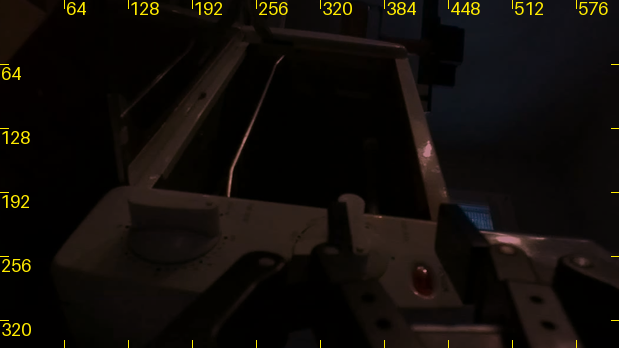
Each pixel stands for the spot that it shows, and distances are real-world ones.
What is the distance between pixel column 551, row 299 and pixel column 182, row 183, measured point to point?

Approximately 0.23m

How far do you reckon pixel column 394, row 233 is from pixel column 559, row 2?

Approximately 2.31m

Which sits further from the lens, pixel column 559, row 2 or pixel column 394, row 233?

Pixel column 559, row 2

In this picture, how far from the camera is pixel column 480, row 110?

Approximately 2.58m

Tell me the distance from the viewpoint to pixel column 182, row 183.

Approximately 0.28m

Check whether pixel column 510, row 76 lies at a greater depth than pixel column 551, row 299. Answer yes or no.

Yes

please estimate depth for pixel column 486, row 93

Approximately 2.48m

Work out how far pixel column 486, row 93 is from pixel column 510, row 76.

Approximately 0.16m

